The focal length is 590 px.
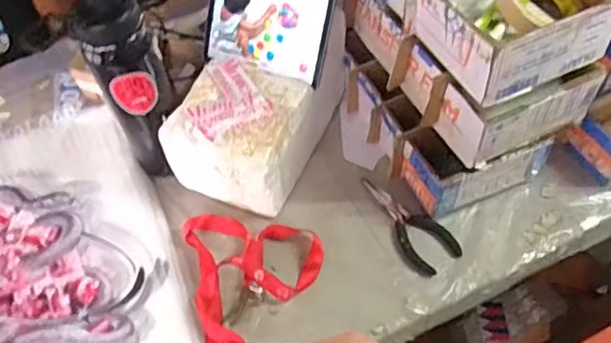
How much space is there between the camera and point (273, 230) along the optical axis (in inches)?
27.59

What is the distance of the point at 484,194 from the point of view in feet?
2.320

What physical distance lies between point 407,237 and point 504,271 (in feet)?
0.371

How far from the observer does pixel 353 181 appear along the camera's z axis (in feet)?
2.466

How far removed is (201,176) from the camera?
2.389 feet

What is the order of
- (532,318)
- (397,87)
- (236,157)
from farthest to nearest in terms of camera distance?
(532,318), (397,87), (236,157)

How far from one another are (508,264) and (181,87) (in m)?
0.454

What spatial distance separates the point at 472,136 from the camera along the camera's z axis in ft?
2.018

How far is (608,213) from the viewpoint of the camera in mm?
695

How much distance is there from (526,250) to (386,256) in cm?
16.0

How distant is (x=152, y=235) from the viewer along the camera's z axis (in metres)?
0.725

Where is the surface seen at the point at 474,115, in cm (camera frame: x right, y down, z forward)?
(17.2, -5.7, 60.6)

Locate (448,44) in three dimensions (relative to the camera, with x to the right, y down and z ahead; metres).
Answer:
(0.144, -0.128, 0.597)

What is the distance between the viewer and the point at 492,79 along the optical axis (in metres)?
0.567

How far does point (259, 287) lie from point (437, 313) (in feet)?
0.650

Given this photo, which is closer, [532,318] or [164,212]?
[164,212]

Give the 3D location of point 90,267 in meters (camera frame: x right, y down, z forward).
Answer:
(-0.256, 0.115, 0.703)

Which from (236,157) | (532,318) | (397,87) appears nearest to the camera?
(236,157)

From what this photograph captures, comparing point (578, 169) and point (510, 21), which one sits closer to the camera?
point (510, 21)

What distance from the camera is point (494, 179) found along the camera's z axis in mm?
689

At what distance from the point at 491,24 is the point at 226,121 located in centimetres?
30.1

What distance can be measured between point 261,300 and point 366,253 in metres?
0.131

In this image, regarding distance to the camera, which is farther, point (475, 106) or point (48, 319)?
point (48, 319)
